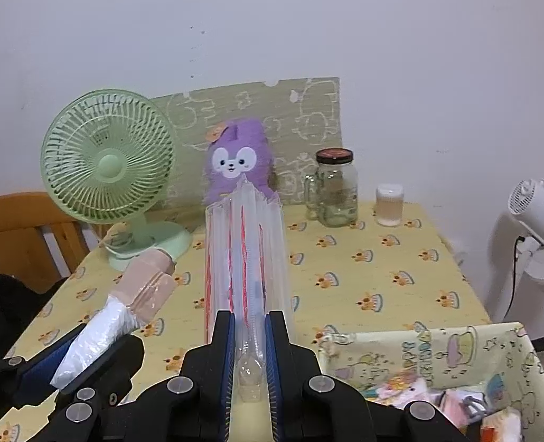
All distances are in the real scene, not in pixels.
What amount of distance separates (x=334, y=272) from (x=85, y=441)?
473 millimetres

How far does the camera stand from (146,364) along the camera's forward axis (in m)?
0.357

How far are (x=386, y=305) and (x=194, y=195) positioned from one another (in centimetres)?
51.2

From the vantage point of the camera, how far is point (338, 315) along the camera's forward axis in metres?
0.413

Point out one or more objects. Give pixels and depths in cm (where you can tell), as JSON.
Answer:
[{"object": "small container", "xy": [388, 205], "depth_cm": 60.3}, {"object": "glass jar", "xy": [334, 188]}, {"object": "green desk fan", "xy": [107, 161], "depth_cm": 42.3}, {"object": "long clear plastic bag", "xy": [244, 245]}, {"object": "patterned fabric basket", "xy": [461, 345], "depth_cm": 23.8}]

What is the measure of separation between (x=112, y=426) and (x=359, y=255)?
508 mm

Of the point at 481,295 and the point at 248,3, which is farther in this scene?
the point at 481,295

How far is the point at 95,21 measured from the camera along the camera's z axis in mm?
566

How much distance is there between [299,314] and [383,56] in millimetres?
538

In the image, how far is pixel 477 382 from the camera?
0.252 metres

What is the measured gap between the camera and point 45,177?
407 millimetres

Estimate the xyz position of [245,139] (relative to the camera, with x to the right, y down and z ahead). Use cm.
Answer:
(-5.2, -16.4, 63.8)

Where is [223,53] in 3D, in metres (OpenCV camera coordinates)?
(-0.094, -0.350, 0.610)

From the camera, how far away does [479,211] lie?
72.5 centimetres

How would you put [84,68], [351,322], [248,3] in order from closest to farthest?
[351,322] < [248,3] < [84,68]

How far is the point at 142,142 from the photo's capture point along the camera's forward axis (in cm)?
45.3

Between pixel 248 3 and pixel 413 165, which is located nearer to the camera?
pixel 248 3

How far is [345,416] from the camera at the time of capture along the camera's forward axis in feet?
0.211
